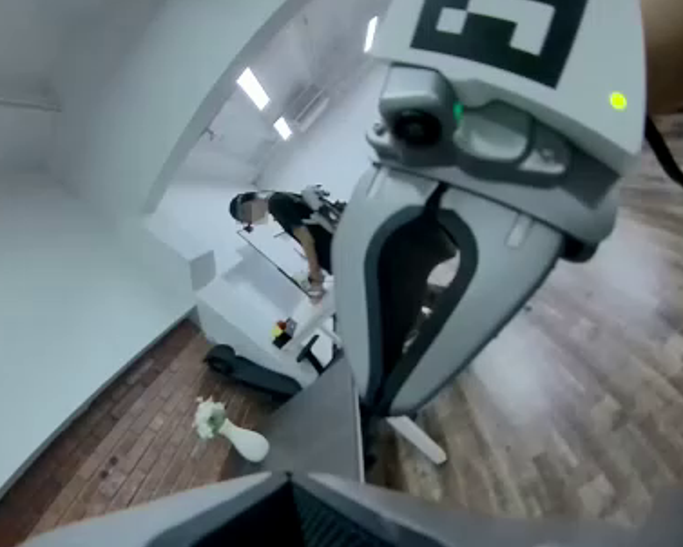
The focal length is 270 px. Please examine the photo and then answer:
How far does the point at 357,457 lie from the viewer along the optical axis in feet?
1.846

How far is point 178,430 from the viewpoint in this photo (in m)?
0.972

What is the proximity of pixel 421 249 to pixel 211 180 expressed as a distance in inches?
183.70

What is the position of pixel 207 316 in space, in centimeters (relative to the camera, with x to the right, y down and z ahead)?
(-86.9, 25.7, 162.8)

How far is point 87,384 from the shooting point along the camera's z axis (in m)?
0.691

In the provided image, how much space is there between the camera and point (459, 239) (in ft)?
0.356

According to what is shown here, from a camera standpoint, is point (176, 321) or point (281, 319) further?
point (281, 319)

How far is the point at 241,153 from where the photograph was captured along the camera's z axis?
15.589 feet

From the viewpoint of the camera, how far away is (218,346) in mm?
1463

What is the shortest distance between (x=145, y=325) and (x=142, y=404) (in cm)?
42.8

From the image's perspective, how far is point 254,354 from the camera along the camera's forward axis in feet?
5.586

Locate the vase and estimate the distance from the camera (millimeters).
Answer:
[230,433], 818 millimeters

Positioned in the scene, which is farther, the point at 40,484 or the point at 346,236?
the point at 40,484

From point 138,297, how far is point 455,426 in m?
1.852

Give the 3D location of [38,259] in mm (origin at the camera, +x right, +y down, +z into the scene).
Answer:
(-1465, -170, 869)

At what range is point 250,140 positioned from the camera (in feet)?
15.375

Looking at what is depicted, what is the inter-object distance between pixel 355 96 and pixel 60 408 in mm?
6264

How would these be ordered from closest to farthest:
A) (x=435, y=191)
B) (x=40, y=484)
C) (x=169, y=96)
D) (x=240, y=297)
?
(x=435, y=191) < (x=40, y=484) < (x=169, y=96) < (x=240, y=297)
